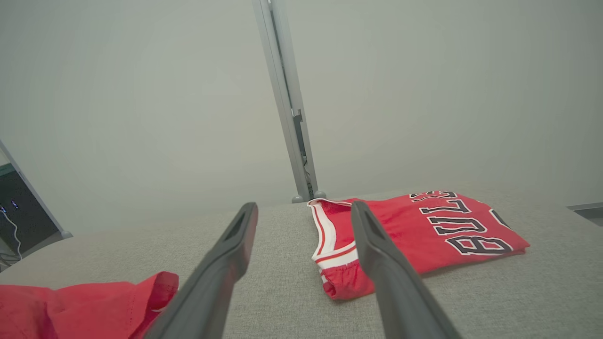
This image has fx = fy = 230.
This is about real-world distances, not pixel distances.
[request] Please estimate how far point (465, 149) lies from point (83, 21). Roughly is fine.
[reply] ~113 cm
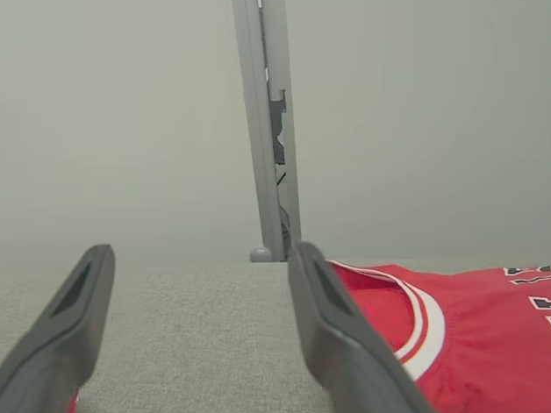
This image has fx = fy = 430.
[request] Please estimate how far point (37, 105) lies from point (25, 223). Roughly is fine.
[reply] ~24 cm
